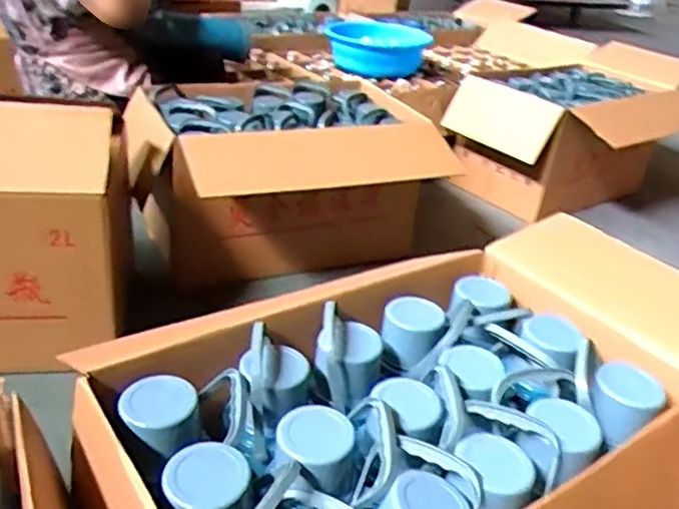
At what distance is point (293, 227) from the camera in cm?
166.0

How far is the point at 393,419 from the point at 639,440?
288 millimetres

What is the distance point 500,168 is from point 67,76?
1.32 meters

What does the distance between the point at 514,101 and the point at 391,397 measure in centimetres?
142.8

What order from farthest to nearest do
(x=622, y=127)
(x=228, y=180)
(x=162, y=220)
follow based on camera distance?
(x=622, y=127)
(x=162, y=220)
(x=228, y=180)

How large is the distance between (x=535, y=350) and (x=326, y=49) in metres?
1.88

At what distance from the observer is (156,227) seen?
1669 mm

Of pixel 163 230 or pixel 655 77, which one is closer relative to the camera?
pixel 163 230

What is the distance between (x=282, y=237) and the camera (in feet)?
5.54

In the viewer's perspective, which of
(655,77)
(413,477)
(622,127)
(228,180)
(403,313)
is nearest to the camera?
(413,477)

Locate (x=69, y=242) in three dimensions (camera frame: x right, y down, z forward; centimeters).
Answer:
(-50.5, -2.2, 122.5)

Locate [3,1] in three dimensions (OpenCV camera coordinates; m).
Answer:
(-0.791, -0.595, 1.542)

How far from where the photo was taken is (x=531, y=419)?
79.4cm

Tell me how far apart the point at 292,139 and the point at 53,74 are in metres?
0.65

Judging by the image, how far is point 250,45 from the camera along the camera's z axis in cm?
219.0

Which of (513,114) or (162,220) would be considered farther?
(513,114)

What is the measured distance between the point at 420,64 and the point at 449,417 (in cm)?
186.5

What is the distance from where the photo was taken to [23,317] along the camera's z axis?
126.6cm

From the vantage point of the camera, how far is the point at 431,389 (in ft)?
2.87

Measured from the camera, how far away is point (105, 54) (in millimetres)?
1762

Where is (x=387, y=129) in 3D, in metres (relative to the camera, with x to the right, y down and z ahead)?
(0.124, -0.325, 1.709)

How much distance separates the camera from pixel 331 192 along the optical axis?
1634 millimetres

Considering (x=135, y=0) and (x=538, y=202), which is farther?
(x=538, y=202)
